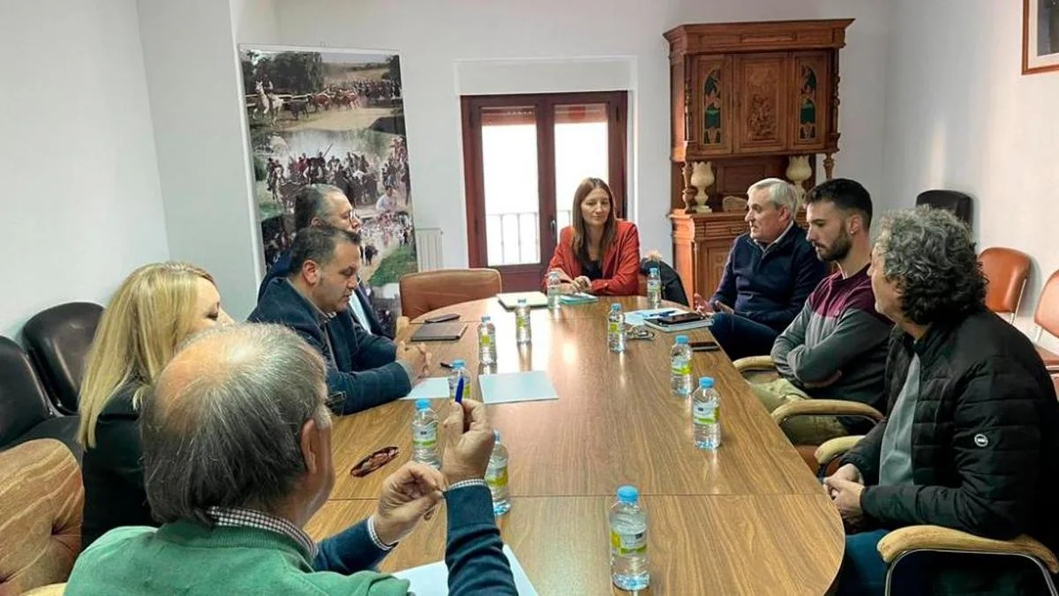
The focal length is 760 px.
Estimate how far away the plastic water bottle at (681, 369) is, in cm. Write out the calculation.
Edges: (681, 334), (682, 397)
Physical span ~ 18.6 cm
Span in the image = sqrt((682 - 681)**2 + (397 - 334)**2) = 63 px
Distance from the camera = focal length * physical span / span in the image = 760 * 18.6 / 63 = 224.4 cm
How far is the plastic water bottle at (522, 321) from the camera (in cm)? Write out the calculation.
Edges: (521, 298), (524, 344)
Physical span ~ 18.5 cm
Span in the image = sqrt((524 - 521)**2 + (344 - 298)**2) = 46 px
Distance from the camera = focal length * physical span / span in the image = 760 * 18.5 / 46 = 305.7 cm
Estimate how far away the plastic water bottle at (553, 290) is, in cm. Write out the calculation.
Edges: (554, 270), (553, 311)
Physical span ~ 20.4 cm
Span in the image = sqrt((554 - 553)**2 + (311 - 270)**2) = 41 px
Distance from the camera = focal length * physical span / span in the image = 760 * 20.4 / 41 = 378.1 cm
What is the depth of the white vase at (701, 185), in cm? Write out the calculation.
Edges: (702, 161), (702, 213)
Physical span ~ 38.7 cm
Span in the image = 213 - 161 = 52 px
Distance from the camera = focal length * physical span / span in the image = 760 * 38.7 / 52 = 565.6 cm
